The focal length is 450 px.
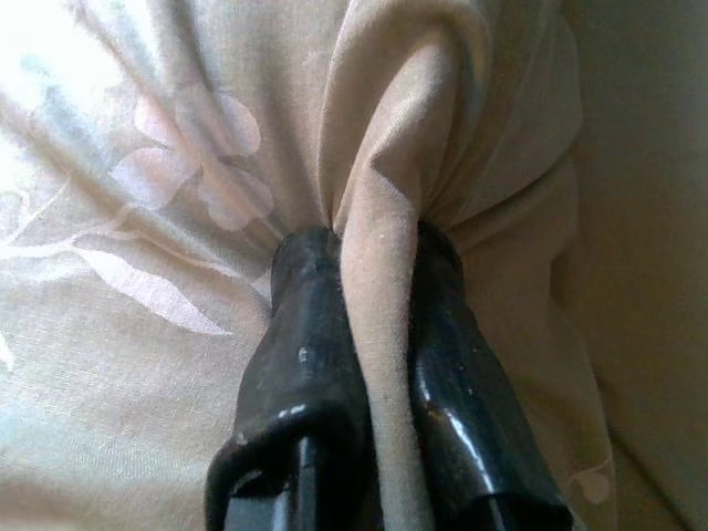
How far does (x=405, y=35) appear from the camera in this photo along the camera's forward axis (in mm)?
66

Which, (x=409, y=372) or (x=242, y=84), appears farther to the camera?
(x=242, y=84)

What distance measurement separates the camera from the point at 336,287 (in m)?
0.06

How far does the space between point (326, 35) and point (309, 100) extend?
11mm

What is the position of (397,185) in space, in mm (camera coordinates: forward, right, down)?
(62, 7, -10)

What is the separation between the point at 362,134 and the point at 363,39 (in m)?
0.01

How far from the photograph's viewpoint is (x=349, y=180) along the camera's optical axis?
71mm

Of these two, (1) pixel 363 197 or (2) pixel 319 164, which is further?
(2) pixel 319 164

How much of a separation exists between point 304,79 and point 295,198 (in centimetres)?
2.2

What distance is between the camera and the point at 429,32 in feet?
0.22

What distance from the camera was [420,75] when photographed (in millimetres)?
65

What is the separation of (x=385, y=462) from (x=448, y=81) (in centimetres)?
5.6

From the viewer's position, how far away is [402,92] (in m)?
0.07

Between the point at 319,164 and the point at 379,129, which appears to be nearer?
the point at 379,129

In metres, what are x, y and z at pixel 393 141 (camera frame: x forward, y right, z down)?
(0.062, 0.006, -0.016)

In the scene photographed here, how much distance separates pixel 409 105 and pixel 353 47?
14 mm

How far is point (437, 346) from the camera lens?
2.21 inches

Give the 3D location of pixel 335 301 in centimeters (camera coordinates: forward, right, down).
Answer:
(6.2, -0.2, 0.6)

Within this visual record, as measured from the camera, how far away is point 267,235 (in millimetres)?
89

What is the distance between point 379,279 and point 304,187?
31mm

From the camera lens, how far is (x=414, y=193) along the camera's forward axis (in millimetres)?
64
